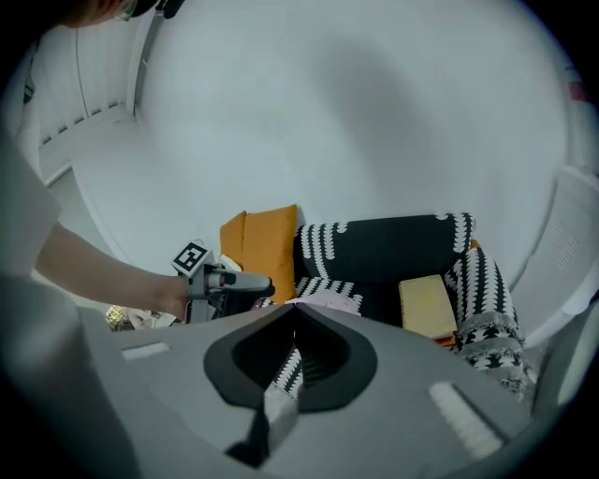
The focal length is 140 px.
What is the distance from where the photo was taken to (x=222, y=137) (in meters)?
0.758

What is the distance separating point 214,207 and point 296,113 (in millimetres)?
1122

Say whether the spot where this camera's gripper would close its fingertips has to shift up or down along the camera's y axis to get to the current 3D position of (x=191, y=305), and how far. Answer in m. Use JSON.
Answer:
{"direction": "down", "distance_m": 0.070}

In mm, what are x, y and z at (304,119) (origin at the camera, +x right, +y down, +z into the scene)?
(25, -516, 513)

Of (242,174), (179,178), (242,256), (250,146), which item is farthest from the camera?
(179,178)

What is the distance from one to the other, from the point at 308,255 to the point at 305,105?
2.662ft

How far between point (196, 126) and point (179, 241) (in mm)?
1724

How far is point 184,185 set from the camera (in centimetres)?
135.6

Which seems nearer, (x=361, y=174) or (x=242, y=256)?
(x=361, y=174)

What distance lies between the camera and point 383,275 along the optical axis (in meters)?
0.661

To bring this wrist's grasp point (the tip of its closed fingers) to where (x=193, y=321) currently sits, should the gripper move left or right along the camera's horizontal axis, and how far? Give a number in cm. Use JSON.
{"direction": "left", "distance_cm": 17.7}

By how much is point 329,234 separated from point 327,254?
128mm

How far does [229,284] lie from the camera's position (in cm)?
23.3

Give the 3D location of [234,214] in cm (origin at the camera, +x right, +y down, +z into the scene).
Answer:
(-55.5, -19.4, 114.8)

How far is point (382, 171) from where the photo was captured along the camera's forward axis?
502mm

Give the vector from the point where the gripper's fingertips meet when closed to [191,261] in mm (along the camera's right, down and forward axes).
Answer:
(-200, -6, 127)

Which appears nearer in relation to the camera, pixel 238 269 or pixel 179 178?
pixel 238 269

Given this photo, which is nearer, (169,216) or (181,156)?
(181,156)

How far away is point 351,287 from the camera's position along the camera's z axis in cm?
78.2

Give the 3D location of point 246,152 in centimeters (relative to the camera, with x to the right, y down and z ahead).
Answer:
(-31.4, -51.2, 74.8)

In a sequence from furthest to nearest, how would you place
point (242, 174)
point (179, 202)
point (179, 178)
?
point (179, 202)
point (179, 178)
point (242, 174)

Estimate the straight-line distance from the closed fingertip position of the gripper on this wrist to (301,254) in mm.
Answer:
831

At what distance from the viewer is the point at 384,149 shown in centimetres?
44.8

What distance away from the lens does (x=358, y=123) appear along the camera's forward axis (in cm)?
43.7

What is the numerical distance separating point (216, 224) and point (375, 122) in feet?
5.063

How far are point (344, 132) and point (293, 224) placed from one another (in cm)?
54.9

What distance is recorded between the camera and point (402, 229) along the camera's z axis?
54.3cm
